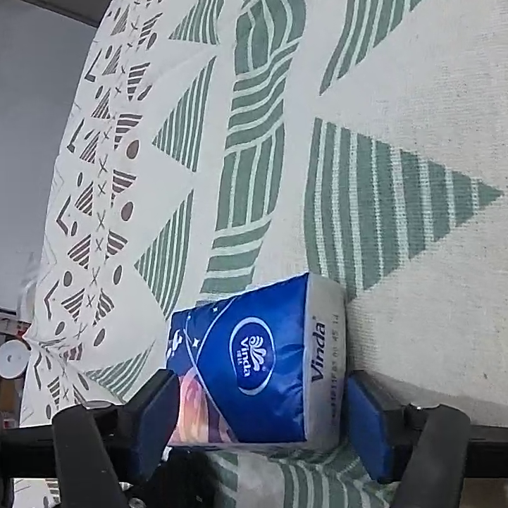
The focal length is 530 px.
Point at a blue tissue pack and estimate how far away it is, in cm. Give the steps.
Pixel: (258, 361)
Edges: (256, 289), (256, 445)
Span in the image = 445 - 289 = 156 px
Physical span ≈ 4.2 cm
Distance from the camera = focal length · physical span / span in the image = 530 · 4.2 / 156 = 14.3 cm
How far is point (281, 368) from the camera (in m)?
0.128
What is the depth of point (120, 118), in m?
0.402
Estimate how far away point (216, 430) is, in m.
0.140
